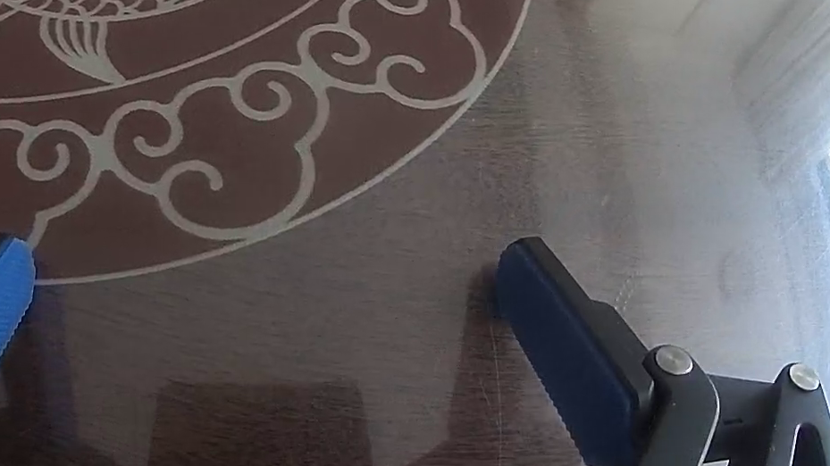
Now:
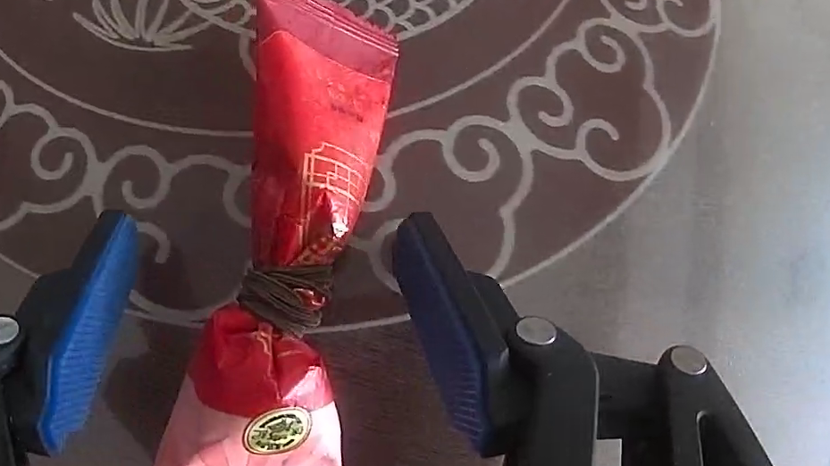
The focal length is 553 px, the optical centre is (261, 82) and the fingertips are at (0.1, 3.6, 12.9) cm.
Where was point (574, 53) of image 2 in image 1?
[369, 1]
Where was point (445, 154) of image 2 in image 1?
[233, 98]
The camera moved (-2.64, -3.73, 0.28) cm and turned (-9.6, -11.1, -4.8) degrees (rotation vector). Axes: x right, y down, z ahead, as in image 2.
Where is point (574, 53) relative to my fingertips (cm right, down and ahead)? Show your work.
Same point in image 1: (369, 1)
Lens distortion: large, but it has little effect on this depth
Corrected for the turn = (369, 1) rotated by (9.6, 11.1, 4.8) degrees = (505, -90)
Parallax in y = -90 - 53 = -143 px
Pixels from centre = -90 - 82 = -172 px
Depth = (focal length × move down - pixels from centre × move ahead) / parallax = (553 × (-3.73) - (-172) × 0.28) / (-143) = (-2062.69 - (-48.16)) / (-143) = -2014.53 / (-143) = 14.1 cm
Right of the camera ≈ 9.0 cm
Down from the camera ≈ -0.9 cm
Offset = (right, down, depth) - fingertips = (9.0, -0.9, 14.1) - (0.1, 3.6, 12.9) = (8.9, -4.5, 1.2) cm
Between the fingers? no
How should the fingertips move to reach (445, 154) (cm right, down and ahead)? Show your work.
Same point in image 1: (233, 98)
Lens distortion: small
Corrected for the turn = (233, 98) rotated by (9.6, 11.1, 4.8) degrees = (344, 6)
Parallax in y = 6 - 154 = -148 px
Pixels from centre = 6 - 82 = -76 px
Depth = (focal length × move down - pixels from centre × move ahead) / parallax = (553 × (-3.73) - (-76) × 0.28) / (-148) = (-2062.69 - (-21.28)) / (-148) = -2041.41 / (-148) = 13.8 cm
Right of the camera ≈ 4.8 cm
Down from the camera ≈ 1.9 cm
Offset = (right, down, depth) - fingertips = (4.8, 1.9, 13.8) - (0.1, 3.6, 12.9) = (4.7, -1.7, 0.9) cm
Between the fingers? maybe
